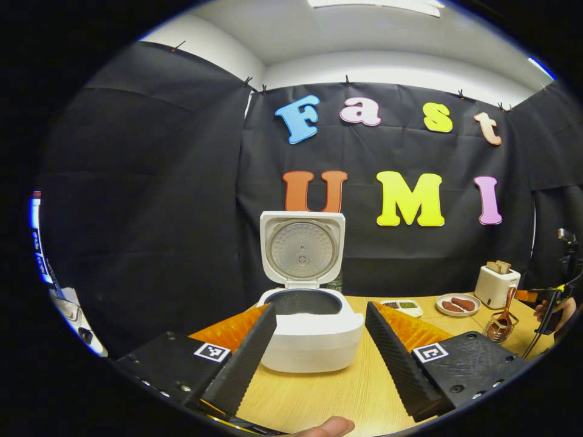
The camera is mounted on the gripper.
Pixel <209, 159> is how far from the camera (millimeters)? A rough figure will do. Write numbers in words.
eight hundred forty-one millimetres
Tell me if pixel <342, 84> is nearer to the camera than 460 millimetres. True or false?
false
what is distance of pixel <209, 116> to the camera
Answer in millimeters. A rough figure will do. Write numbers in words.
seven hundred ninety-one millimetres
Quick one: depth of pixel <213, 111> (millimeters)? A rough figure will do. Write numbers in words.
eight hundred two millimetres
Estimate how far pixel <209, 116> lies from pixel <325, 121> in the physical scene. Answer in millimeters. A rough figure will do. Write numbers in words.
six hundred twenty-six millimetres
Estimate how far from the lens pixel <274, 114> is. Answer in millimeters. A rough figure will do. Write numbers in words.
one thousand eleven millimetres
Say the depth of pixel <325, 121>. Answer in millimeters. A rough figure will do. Write numbers in words.
nine hundred thirty millimetres
